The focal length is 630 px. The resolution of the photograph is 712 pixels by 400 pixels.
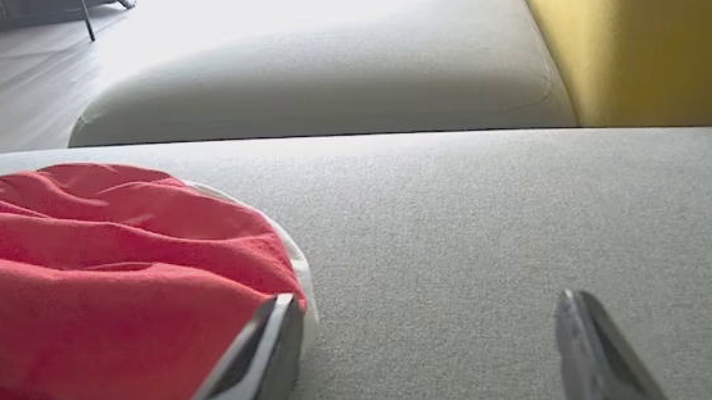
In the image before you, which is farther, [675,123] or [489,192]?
[675,123]

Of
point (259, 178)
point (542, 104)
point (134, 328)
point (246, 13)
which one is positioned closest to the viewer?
point (134, 328)

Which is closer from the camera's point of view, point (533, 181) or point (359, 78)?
point (533, 181)

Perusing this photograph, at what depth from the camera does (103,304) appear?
7.61 inches

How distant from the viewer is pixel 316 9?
95.1 centimetres

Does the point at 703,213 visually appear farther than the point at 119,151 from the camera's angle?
No

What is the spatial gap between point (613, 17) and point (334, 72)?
0.949ft

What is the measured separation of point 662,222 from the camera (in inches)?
12.68

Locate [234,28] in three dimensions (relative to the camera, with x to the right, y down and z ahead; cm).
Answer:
(-16.3, -23.1, 90.1)

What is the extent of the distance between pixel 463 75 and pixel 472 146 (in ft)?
0.827

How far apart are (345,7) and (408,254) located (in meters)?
0.705

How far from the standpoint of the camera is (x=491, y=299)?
27.9 centimetres

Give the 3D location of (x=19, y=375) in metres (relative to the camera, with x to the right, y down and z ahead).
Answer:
(-0.099, 0.052, 0.193)

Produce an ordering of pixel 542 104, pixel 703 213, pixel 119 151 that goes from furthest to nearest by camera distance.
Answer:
pixel 542 104, pixel 119 151, pixel 703 213

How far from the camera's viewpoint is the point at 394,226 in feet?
1.129

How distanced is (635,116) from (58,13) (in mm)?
2872

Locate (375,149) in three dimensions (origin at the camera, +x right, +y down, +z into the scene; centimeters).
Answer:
(1.4, -3.5, 44.9)

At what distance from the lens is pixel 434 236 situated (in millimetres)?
330

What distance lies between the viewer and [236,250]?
0.798 ft

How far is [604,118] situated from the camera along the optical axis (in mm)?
630

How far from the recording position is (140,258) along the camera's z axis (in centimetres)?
24.4

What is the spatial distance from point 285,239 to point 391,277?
0.056 meters

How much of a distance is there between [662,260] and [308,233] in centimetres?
18.2
